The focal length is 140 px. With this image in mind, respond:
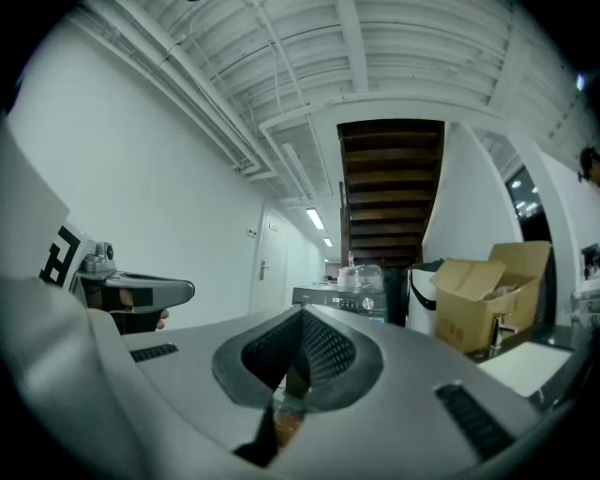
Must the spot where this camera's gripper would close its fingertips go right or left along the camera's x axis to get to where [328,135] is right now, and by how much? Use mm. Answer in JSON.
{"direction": "right", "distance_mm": 307}

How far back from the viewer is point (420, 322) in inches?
41.90

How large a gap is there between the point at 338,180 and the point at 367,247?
47.21 inches

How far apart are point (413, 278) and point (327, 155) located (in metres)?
1.80

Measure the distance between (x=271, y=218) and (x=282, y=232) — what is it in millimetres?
481

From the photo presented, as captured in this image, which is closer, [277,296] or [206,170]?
[206,170]

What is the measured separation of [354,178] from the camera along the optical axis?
5.432 feet

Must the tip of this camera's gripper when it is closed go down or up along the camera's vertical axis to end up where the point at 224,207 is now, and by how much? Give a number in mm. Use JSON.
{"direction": "up", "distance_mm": 411}

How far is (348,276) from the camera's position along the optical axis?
1.62 meters

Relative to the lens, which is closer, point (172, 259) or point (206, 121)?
point (172, 259)

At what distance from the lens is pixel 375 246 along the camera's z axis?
221.2 centimetres

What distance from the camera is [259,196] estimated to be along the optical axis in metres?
2.20

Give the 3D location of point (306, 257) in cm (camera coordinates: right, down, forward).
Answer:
(15.1, 59.3, 417.8)

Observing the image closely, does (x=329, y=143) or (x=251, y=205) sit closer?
(x=329, y=143)

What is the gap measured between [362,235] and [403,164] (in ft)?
4.16

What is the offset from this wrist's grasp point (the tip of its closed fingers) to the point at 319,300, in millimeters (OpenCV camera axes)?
(119, 337, 722)

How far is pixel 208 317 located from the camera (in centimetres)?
123.8

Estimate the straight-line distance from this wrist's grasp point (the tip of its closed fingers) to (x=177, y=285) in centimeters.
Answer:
13.8

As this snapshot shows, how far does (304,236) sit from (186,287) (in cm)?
397.3

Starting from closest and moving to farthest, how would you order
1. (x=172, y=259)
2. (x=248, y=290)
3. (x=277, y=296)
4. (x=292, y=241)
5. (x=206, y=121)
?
(x=172, y=259) → (x=206, y=121) → (x=248, y=290) → (x=277, y=296) → (x=292, y=241)

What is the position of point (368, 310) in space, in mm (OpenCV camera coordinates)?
(375, 406, 688)

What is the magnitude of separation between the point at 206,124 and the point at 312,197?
6.385ft

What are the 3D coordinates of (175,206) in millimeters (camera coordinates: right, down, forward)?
(-1125, -277, 1013)

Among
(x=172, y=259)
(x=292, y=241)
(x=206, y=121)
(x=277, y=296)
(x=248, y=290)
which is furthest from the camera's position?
(x=292, y=241)

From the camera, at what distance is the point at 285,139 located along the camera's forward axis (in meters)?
1.62

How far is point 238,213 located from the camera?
1.78 m

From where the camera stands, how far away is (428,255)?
5.990ft
